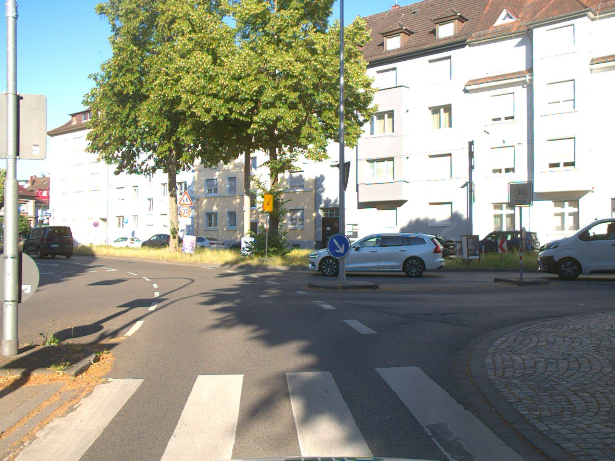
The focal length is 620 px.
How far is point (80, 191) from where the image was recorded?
234ft

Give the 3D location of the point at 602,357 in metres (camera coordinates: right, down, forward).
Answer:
(3.25, 1.33, 6.87)

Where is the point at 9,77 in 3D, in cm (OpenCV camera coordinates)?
(-346, -169, 715)

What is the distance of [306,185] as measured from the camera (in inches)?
1958

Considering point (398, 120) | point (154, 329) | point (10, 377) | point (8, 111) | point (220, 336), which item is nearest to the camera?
point (10, 377)

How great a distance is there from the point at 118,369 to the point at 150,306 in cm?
564

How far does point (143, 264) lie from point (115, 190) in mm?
38855

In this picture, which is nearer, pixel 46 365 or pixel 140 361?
pixel 46 365

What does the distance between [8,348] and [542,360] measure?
6397 mm

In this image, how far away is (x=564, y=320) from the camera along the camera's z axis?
10423 mm

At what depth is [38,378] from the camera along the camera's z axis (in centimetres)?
639

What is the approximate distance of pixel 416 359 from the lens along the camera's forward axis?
7374mm

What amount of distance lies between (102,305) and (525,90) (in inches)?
1286

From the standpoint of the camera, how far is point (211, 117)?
2638cm

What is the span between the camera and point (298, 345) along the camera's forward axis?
8.38 m

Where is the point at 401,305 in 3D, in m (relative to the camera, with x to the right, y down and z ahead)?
(1.91, 1.45, 12.67)

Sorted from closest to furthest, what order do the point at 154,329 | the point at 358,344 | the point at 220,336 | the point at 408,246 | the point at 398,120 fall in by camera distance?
1. the point at 358,344
2. the point at 220,336
3. the point at 154,329
4. the point at 408,246
5. the point at 398,120

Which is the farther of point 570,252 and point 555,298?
point 570,252

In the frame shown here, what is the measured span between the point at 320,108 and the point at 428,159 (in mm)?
12289

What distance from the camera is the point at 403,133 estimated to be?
43.0 meters

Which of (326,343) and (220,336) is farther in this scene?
(220,336)

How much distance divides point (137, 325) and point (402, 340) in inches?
172

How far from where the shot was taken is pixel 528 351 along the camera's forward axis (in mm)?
7701
